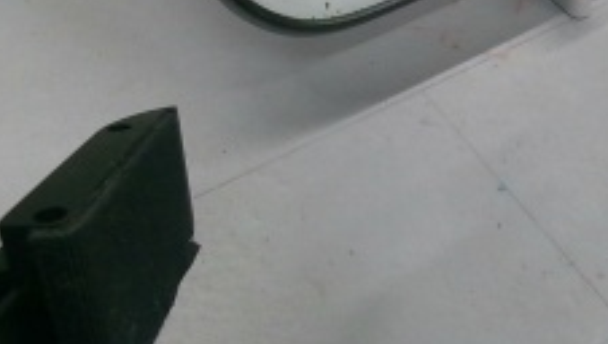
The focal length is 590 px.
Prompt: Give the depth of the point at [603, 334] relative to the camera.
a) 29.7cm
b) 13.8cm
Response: b) 13.8cm

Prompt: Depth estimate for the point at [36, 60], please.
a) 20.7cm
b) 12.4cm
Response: a) 20.7cm

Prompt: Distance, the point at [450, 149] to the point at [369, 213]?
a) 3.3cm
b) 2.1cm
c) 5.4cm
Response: a) 3.3cm

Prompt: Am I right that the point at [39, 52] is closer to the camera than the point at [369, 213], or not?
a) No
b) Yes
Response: a) No

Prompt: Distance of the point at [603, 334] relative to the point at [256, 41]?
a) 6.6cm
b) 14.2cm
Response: b) 14.2cm

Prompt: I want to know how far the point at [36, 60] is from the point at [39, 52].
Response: 0.4cm

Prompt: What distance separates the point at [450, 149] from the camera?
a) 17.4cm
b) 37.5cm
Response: a) 17.4cm

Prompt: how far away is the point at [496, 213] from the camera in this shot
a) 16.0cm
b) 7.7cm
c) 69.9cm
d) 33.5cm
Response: a) 16.0cm

